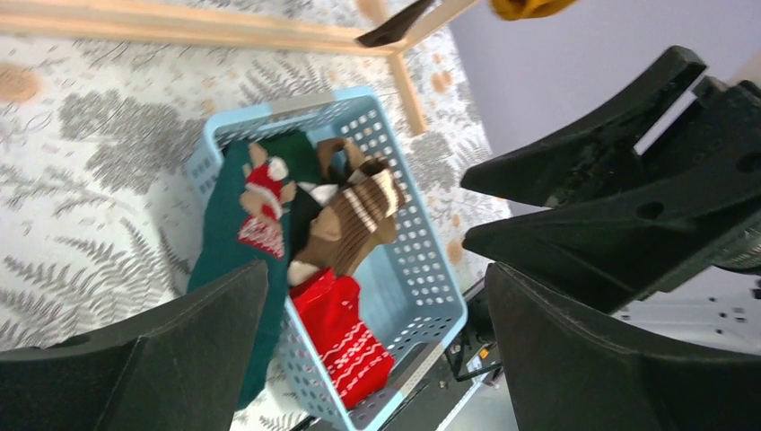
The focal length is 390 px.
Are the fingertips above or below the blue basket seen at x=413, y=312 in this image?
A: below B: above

B: above

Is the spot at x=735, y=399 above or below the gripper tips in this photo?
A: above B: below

B: below

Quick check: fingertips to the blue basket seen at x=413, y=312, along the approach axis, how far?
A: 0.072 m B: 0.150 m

B: 0.150 m

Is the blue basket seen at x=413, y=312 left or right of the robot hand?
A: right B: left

A: right

